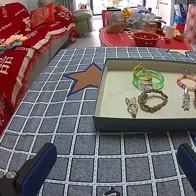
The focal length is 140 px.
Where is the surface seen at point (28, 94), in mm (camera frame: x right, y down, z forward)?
(-177, -11, 343)

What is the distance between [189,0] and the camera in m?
2.225

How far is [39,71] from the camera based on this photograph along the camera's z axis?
4.079 ft

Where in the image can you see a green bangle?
(148, 80)

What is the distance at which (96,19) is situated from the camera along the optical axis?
166.46 inches

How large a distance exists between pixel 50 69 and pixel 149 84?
30.0 centimetres

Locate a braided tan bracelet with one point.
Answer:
(153, 100)

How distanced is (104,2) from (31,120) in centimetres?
475.3

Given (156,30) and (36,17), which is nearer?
(156,30)

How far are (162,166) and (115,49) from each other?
445 mm

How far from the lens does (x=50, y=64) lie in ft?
1.502

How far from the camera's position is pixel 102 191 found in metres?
0.159

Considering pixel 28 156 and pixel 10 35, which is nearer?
pixel 28 156

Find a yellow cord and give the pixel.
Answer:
(139, 69)

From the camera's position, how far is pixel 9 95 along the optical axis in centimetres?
79.0

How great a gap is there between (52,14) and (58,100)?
204.4 centimetres

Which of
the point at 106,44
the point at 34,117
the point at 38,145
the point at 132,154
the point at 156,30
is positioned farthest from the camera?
the point at 156,30

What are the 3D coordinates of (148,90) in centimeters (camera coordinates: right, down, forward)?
(10.0, -1.5, 27.7)

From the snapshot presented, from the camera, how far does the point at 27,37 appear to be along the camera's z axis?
4.524ft

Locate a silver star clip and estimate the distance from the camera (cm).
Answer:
(185, 100), 25.8 cm

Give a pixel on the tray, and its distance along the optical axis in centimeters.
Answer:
(166, 123), 20.5 centimeters

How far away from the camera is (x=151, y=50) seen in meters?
0.492

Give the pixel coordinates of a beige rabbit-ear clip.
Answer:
(132, 105)
